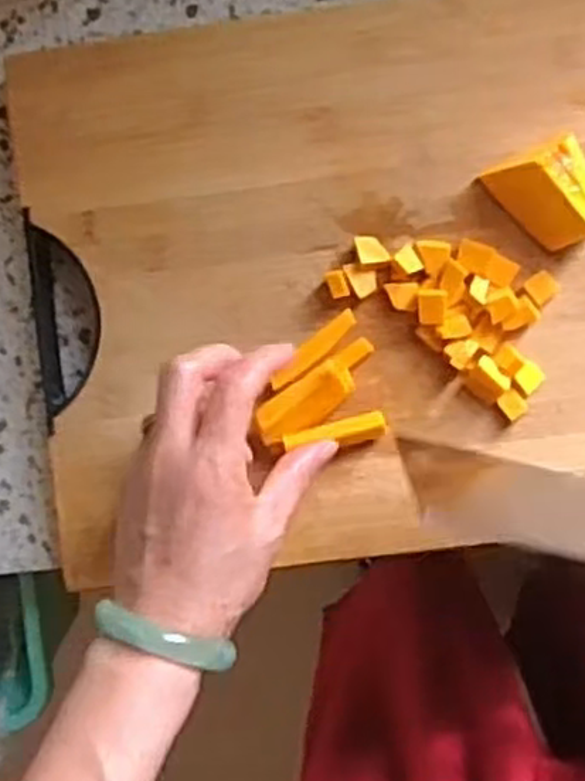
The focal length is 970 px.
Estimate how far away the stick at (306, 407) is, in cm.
49.2
